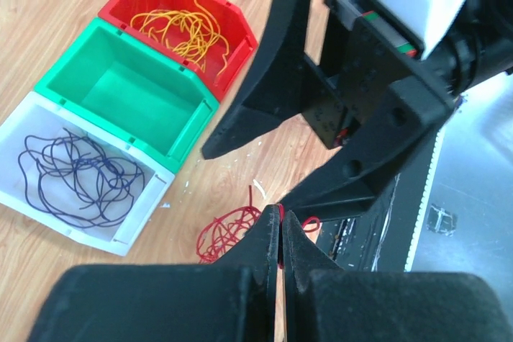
How wide should I open the fingers to get around the green plastic bin at 111,81? Answer in a sentence. Answer: A gripper closing on the green plastic bin at 111,81 needs an opening of about 11.9 cm.
At what distance from the camera does the red bin at 234,24 appear? Answer in a sentence. Answer: From the lens, the red bin at 234,24 is about 45.5 cm away.
